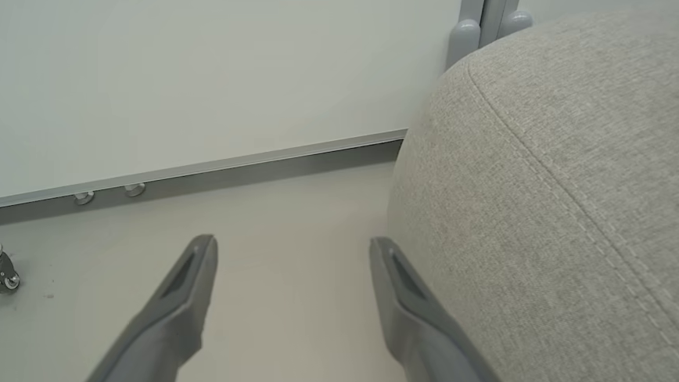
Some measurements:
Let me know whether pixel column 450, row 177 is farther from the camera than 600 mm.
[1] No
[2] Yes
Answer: 1
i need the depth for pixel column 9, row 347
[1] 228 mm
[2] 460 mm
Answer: 2
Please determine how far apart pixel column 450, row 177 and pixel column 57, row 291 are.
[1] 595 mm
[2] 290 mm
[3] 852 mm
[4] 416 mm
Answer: 1
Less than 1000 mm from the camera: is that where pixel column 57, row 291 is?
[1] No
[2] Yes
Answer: 2
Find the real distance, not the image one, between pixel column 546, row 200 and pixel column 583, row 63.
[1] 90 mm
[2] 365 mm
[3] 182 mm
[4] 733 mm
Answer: 1
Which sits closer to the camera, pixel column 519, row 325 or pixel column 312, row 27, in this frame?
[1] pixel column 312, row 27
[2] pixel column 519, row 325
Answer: 2
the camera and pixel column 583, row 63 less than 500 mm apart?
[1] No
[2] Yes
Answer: 2
